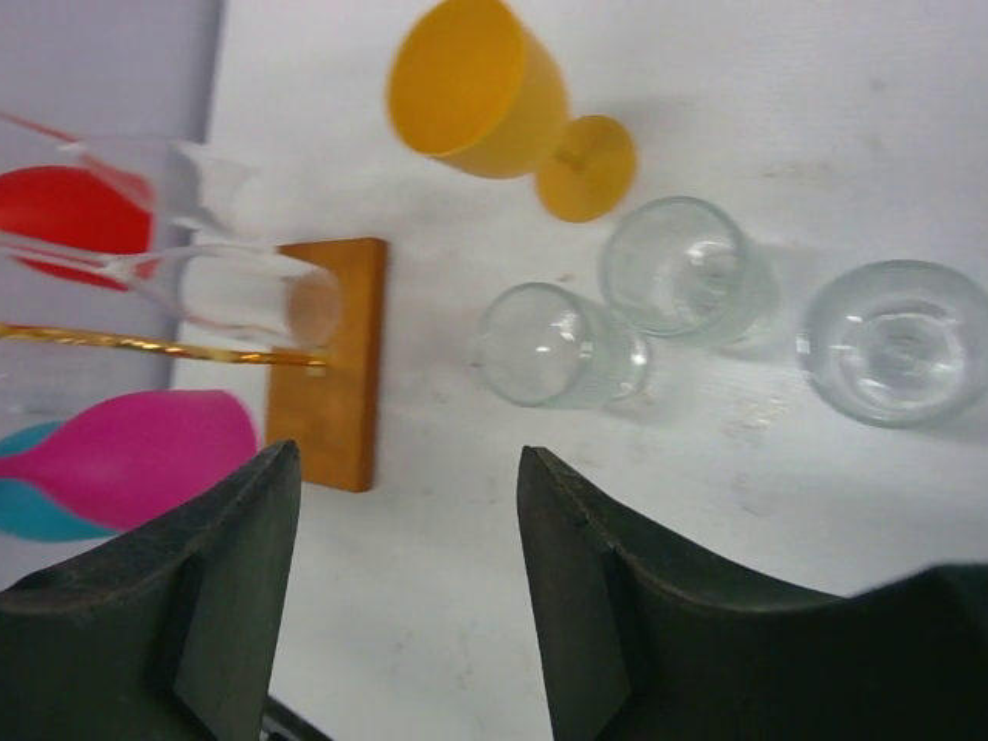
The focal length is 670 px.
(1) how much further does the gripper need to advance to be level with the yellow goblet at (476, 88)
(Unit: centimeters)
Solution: Approximately 25.0 cm.
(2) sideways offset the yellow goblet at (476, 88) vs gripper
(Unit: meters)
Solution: Right: 0.033 m.
